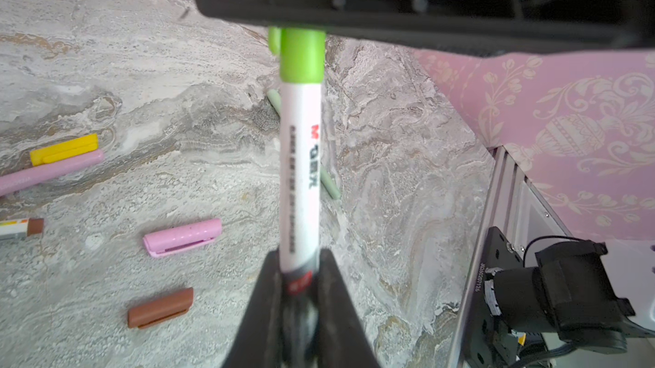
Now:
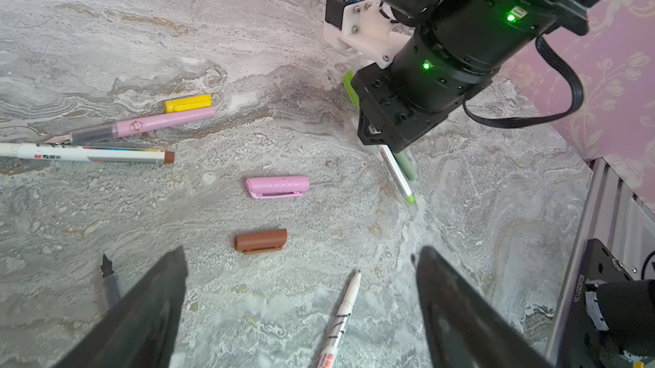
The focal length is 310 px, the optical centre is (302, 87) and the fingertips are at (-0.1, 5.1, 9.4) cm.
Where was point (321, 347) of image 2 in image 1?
out of view
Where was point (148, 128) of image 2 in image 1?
[4, 191]
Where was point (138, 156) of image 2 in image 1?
out of view
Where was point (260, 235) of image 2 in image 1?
[158, 304]
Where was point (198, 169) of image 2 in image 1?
[80, 233]
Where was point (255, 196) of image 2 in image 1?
[155, 255]
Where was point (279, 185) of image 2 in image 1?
[184, 236]
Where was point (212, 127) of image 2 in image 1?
[100, 175]
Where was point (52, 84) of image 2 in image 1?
out of view
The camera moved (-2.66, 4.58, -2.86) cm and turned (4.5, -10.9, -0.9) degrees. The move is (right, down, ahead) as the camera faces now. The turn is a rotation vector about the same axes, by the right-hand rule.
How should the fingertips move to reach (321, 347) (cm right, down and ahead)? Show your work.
In image 1: out of view, so can't triangulate
Depth ~ 23.3 cm
Right of the camera ~ 1.5 cm
Down from the camera ~ 18.3 cm
Offset = (right, down, depth) - fingertips = (1.5, 18.3, 23.3) - (-0.1, 5.1, 9.4) = (1.6, 13.2, 13.9) cm
If I closed now, would that point be between the fingertips? no
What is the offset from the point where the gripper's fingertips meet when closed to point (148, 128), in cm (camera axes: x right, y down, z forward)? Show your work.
In image 1: (4, 191)
Lens distortion: small
Without the rotation = (4, 191) rotated by (-4.5, 10.9, 0.9) degrees = (94, 198)
Disparity in y = 198 - 128 = 70 px
Pixels from centre = 198 - 87 = 111 px
Depth = (focal length * move down - pixels from centre * move ahead) / disparity = (310 * 4.58 - 111 * (-2.86)) / 70 = (1419.8 - (-317.46)) / 70 = 1737.26 / 70 = 24.8 cm
Right of the camera ~ -12.3 cm
Down from the camera ~ 3.1 cm
Offset = (right, down, depth) - fingertips = (-12.3, 3.1, 24.8) - (-0.1, 5.1, 9.4) = (-12.2, -2.0, 15.4) cm
If I closed now, would that point be between the fingertips? no
